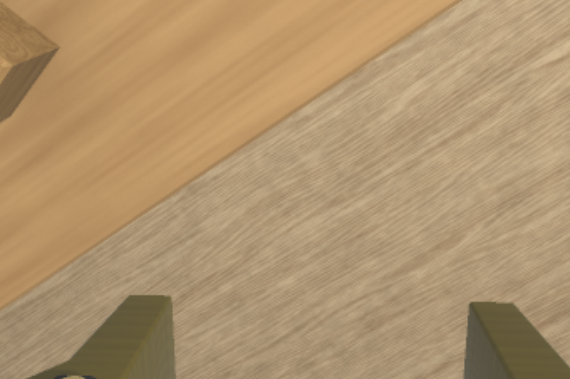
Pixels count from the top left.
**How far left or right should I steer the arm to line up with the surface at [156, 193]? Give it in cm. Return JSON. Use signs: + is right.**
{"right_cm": -6.6}

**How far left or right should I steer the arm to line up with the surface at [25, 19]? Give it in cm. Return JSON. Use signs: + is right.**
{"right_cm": -10.5}

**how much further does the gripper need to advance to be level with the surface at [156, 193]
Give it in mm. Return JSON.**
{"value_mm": 103}

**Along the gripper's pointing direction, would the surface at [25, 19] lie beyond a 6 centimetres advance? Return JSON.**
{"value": true}

